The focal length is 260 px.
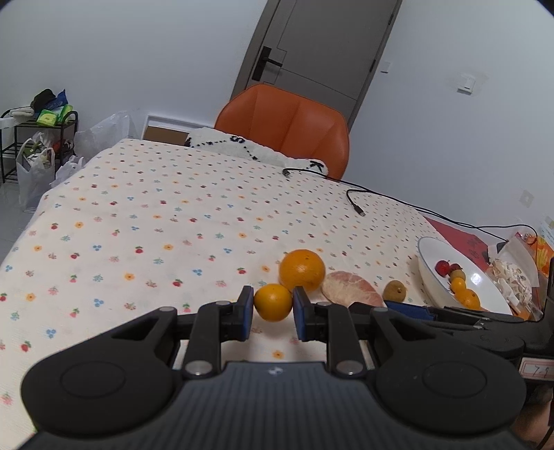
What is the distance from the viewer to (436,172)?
1.043 m

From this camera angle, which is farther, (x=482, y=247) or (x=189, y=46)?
(x=189, y=46)

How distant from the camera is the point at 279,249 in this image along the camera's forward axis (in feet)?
0.865

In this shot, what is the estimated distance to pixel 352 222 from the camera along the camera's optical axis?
39.7cm

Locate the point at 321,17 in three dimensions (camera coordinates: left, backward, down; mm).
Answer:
(-298, -1212, -1378)

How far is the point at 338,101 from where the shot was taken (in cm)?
159.9

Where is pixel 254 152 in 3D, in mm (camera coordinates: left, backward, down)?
(67, -795, -250)

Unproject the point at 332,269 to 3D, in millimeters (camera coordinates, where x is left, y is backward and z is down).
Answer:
(-60, -267, 40)

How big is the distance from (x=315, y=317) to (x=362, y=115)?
183.6 centimetres

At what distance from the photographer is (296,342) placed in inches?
6.80

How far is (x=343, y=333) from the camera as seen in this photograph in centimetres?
7.9

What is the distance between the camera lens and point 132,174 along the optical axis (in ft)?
0.940

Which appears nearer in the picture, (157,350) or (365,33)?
(157,350)

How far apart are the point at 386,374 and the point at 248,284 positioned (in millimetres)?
161

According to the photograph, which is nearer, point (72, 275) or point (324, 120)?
point (72, 275)

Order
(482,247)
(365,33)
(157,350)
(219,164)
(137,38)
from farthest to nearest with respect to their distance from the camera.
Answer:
1. (365,33)
2. (137,38)
3. (482,247)
4. (219,164)
5. (157,350)

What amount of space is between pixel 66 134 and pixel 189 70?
873mm

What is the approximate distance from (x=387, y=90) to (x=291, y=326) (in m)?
1.707

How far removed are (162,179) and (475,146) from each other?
1.183 m

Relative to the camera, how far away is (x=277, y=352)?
160 millimetres

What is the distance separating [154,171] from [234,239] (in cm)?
16.5

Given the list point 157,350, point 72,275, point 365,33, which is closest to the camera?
point 157,350

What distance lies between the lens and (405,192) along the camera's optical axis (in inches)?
48.04
